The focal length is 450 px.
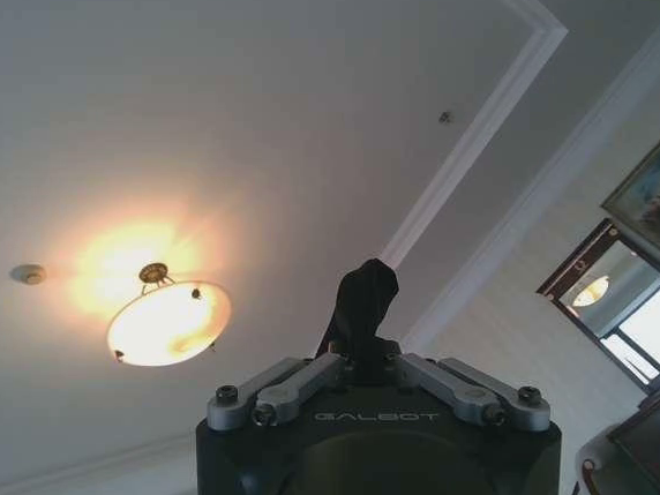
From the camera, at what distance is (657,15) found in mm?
2782

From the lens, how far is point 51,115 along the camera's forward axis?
1590 mm

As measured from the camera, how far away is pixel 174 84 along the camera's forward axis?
1.73 metres

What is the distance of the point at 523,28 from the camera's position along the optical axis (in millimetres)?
2456

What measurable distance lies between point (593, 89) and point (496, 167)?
83.6cm

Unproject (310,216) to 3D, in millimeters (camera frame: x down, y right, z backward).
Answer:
(-180, -108, -2616)

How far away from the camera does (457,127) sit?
273.6cm

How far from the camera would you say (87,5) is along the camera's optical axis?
142.6cm

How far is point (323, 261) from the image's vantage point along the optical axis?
297.5cm

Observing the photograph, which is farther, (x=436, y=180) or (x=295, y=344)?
(x=295, y=344)

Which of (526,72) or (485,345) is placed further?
(485,345)

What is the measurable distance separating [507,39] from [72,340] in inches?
111.32

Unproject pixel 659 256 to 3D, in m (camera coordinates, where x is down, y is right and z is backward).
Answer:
(0.060, 2.149, -2.877)

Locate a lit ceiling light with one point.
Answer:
[166,320]

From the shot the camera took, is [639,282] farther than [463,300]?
No

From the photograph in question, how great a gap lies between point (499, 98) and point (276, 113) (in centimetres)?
146.9

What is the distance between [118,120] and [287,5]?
78.4cm

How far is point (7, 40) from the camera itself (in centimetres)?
139.3
